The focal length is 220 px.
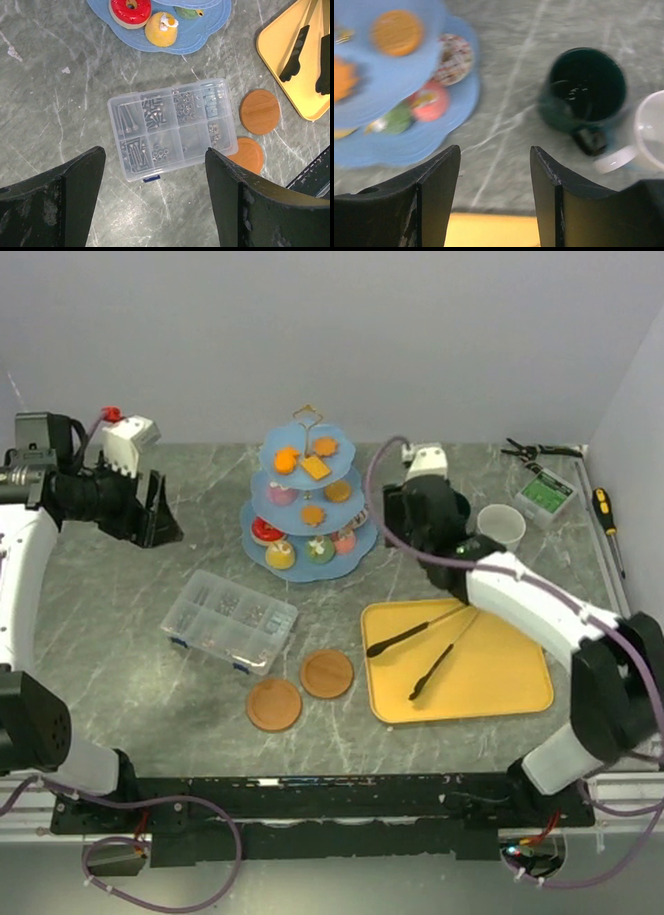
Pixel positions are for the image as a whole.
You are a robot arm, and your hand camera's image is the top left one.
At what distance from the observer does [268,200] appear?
63 millimetres

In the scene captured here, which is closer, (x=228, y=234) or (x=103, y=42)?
(x=228, y=234)

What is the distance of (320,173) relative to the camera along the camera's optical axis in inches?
19.28

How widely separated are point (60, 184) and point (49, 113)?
0.306m

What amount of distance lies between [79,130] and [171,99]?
0.520 feet

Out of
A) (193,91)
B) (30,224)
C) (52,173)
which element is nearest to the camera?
(30,224)

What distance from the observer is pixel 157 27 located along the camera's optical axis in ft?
1.169

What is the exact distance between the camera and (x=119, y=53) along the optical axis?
37.8cm

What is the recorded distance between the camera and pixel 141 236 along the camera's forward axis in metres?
0.394

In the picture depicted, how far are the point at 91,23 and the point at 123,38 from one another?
0.063 m

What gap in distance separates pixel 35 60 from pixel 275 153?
47.5 centimetres

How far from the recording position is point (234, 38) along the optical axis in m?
0.432

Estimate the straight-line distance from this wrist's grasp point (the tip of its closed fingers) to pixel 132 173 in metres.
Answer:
0.209

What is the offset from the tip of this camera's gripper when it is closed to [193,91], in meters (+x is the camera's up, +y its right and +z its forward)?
(0.072, 0.055, 0.221)

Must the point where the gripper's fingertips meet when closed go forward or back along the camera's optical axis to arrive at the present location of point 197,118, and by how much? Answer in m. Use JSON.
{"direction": "forward", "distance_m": 0.224}

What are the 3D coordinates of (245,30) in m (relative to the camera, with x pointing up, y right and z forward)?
(0.184, 0.157, 0.438)

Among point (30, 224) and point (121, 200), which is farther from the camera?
point (121, 200)

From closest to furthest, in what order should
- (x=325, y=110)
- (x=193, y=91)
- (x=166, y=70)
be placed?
1. (x=193, y=91)
2. (x=166, y=70)
3. (x=325, y=110)

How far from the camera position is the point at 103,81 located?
37.2 cm

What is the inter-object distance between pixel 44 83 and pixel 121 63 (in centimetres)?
12.5

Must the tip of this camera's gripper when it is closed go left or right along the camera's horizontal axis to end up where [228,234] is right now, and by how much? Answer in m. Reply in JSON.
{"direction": "right", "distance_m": 0.035}

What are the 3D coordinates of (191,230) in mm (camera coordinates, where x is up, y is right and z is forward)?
(-203, 50, 418)

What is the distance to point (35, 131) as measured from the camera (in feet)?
1.141

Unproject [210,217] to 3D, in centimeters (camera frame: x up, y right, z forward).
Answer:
(-18.1, 8.8, 42.7)

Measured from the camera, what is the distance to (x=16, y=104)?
34.0cm

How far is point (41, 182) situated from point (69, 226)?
0.96 inches

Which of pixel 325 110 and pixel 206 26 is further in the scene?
pixel 325 110
